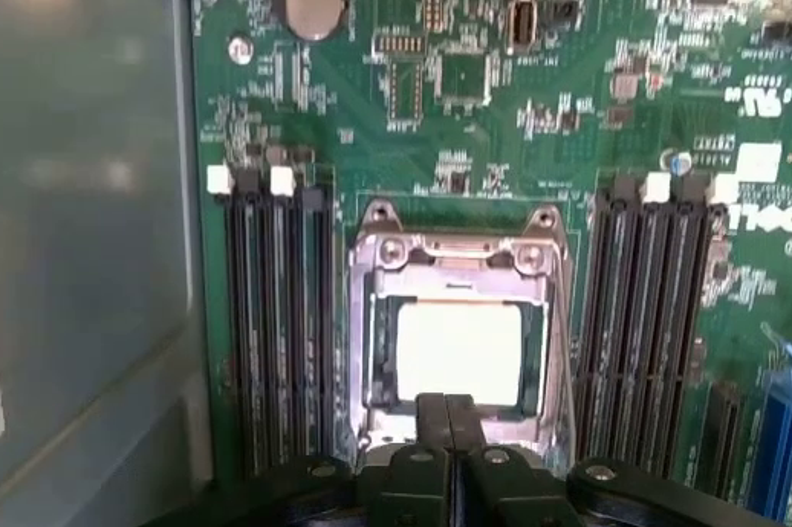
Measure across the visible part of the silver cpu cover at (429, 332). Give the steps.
True size ~ 7.6 cm
Edges: (349, 330), (567, 336)
Size in the image = sqrt((567 - 349)**2 + (336 - 330)**2) = 218 px
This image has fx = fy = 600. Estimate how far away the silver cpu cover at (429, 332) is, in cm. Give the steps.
Depth = focal length * true size / size in the image = 600 * 7.6 / 218 = 20.9 cm
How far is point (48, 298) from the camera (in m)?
0.13
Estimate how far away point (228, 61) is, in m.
0.20
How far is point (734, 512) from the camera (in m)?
0.09
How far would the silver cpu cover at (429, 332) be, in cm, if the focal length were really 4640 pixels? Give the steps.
Depth = focal length * true size / size in the image = 4640 * 7.6 / 218 = 161.8 cm
